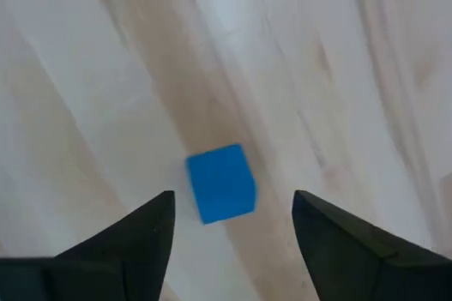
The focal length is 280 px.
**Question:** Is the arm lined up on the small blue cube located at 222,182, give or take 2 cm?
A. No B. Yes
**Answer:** B. Yes

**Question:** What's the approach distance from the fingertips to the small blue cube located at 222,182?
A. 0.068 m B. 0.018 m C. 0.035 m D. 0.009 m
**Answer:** C. 0.035 m

